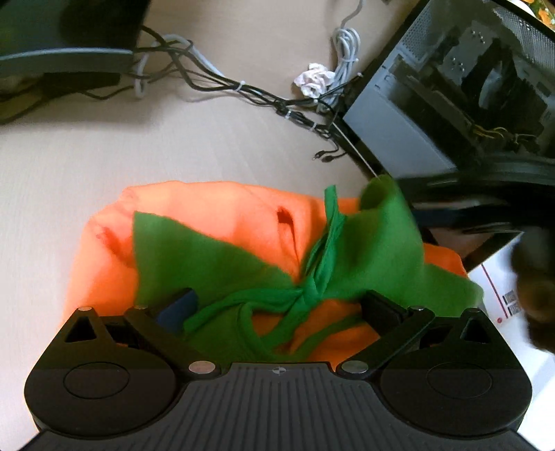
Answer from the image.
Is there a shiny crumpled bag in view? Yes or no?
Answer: No.
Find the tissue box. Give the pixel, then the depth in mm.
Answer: There isn't a tissue box in this view.
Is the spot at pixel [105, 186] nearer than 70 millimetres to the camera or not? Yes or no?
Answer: No.
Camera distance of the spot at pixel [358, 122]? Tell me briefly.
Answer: Close to 410 millimetres.
